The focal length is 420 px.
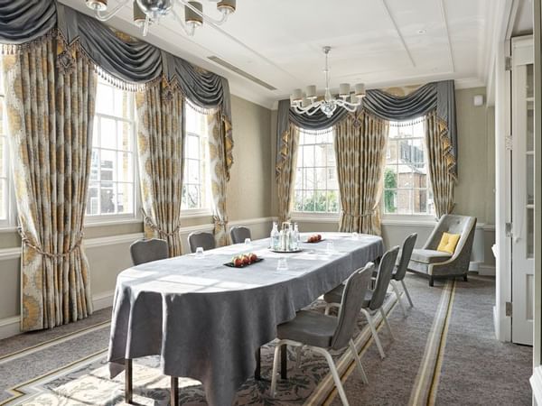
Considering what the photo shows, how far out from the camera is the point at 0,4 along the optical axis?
330 centimetres

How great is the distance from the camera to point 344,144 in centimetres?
708

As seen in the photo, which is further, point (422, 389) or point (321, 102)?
point (321, 102)

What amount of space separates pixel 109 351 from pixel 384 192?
564cm

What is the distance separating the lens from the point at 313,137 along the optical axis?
7.71m

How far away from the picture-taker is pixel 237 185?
696 centimetres

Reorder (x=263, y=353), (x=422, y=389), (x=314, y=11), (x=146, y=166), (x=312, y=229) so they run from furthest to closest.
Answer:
(x=312, y=229) > (x=146, y=166) > (x=314, y=11) > (x=263, y=353) > (x=422, y=389)

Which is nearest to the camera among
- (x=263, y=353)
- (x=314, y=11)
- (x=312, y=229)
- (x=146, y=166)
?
(x=263, y=353)

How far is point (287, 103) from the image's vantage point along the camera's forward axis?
7.63m

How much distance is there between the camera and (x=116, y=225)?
4688mm

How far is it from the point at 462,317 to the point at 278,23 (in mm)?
3571

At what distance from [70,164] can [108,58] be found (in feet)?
3.89

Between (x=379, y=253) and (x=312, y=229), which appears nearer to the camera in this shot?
(x=379, y=253)

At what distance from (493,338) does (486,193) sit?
11.0 feet

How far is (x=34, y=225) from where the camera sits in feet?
12.1

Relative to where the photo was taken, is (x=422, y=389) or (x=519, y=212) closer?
(x=422, y=389)

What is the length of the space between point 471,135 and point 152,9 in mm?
5567

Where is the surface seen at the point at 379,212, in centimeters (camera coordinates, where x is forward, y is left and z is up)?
(700, -183, -16)

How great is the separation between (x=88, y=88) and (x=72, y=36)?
50cm

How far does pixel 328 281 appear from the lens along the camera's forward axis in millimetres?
3051

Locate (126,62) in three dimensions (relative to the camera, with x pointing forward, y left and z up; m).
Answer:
(4.48, 1.56, 1.51)

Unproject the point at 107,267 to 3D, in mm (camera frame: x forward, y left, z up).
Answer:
(4578, 1796, -711)

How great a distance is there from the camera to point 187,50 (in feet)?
16.6
